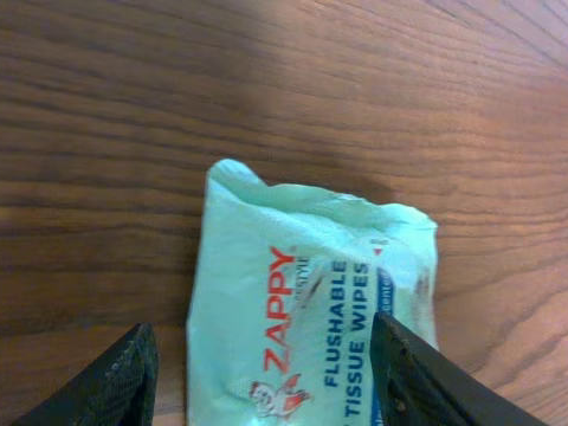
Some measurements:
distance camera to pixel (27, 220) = 4 in.
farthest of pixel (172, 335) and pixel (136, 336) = Pixel (172, 335).
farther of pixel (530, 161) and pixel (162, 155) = Pixel (530, 161).
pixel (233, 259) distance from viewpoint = 4 in.
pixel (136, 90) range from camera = 4 in.
